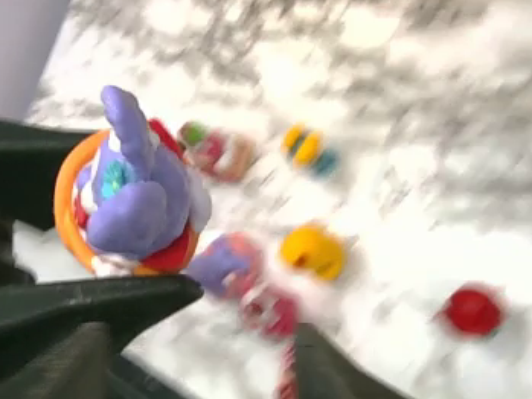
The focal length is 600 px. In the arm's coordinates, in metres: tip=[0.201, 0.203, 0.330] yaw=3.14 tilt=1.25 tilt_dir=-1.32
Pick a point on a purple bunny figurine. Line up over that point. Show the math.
Purple bunny figurine: pixel (144, 203)
Spot straight below the gripper: (501, 397)
Gap right in the image ≈ 0.005 m (as if seen from straight overhead; perspective puts the point's pixel left of the landing spot)
Gap up in the image ≈ 0.027 m
Image right, in the arm's axes = (cos(yaw), sin(yaw)) = (cos(3.14), sin(3.14)) = (-1.000, 0.002)
Image up, in the arm's axes = (-sin(yaw), cos(yaw)) = (-0.002, -1.000)
Move = gap right · image right + gap up · image up = 0.005 · (-1.000, 0.002) + 0.027 · (-0.002, -1.000) = (-0.005, -0.027) m
Target = tip + move = (0.201, 0.203) + (-0.005, -0.027) = (0.196, 0.176) m
Length of the move = √((-0.005)² + (-0.027)²) = 0.027 m
Already lined up (within 0.02 m)? 0.027 ≥ 0.02, so no
